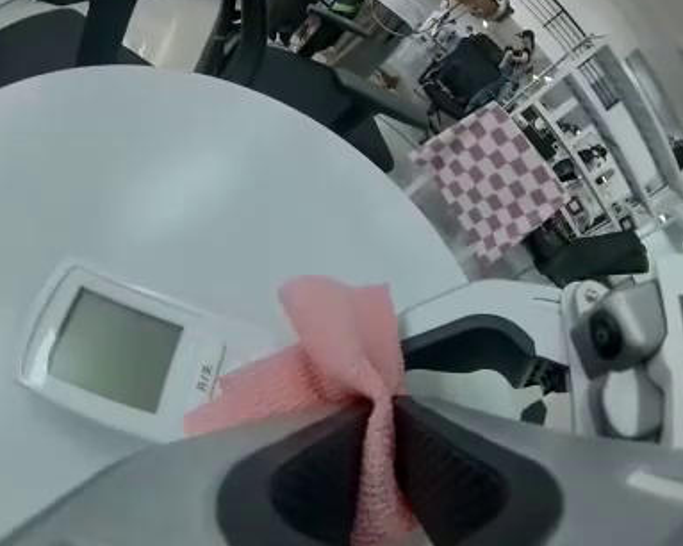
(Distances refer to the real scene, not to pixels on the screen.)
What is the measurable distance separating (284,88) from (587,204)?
9.453ft

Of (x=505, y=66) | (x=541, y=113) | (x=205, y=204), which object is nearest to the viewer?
(x=205, y=204)

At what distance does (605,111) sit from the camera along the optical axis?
5.337 feet

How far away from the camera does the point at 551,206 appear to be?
991mm

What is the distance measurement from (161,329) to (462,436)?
0.131 metres

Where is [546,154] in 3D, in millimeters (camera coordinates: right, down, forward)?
(1048, -629, 1088)

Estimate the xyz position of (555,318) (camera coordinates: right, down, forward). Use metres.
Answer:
(0.091, 0.020, 0.093)

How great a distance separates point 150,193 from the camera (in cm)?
13.9

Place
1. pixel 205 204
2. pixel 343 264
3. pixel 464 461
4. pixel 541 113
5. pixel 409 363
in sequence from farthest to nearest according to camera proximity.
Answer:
pixel 541 113 > pixel 343 264 > pixel 205 204 > pixel 409 363 > pixel 464 461

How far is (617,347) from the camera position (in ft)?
0.203

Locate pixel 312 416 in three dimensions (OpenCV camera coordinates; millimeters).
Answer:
(-11, 49, 87)

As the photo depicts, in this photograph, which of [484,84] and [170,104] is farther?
[484,84]

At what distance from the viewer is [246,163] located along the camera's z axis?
7.36 inches

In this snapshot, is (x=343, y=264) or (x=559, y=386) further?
(x=343, y=264)

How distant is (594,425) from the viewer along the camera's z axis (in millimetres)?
66

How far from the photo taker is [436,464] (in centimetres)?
7.2

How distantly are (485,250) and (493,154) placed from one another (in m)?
0.494

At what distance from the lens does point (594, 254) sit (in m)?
1.110

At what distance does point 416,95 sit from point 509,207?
1988mm

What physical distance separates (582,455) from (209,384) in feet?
0.453

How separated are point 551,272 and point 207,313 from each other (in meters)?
1.755

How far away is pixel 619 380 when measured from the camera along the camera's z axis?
6.2 centimetres

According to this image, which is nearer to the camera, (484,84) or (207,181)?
(207,181)
